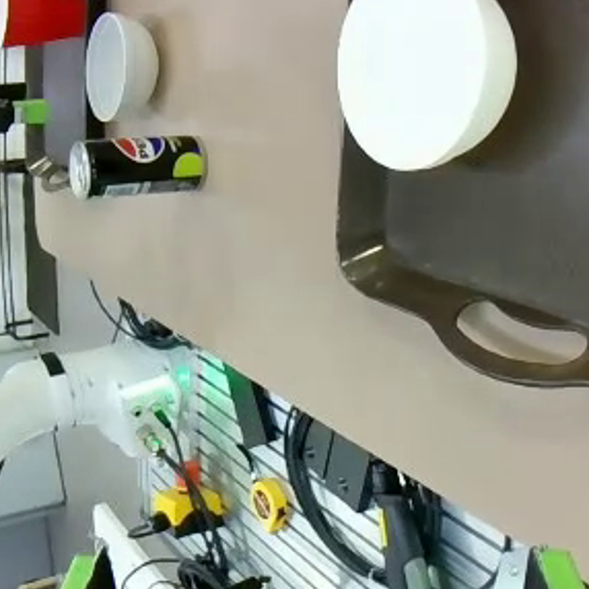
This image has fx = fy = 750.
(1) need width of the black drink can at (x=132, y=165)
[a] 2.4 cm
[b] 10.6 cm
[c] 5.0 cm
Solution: c
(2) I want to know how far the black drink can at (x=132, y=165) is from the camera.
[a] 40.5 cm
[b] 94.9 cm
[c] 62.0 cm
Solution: c
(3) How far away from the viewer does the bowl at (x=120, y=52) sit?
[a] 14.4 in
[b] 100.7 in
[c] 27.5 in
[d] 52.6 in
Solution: c
